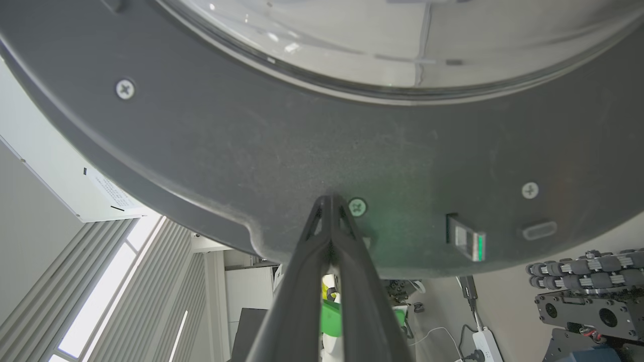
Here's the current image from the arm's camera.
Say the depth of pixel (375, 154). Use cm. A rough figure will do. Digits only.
12
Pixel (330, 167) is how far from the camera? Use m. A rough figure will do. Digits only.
0.12
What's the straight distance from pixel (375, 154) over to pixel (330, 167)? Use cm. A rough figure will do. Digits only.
2
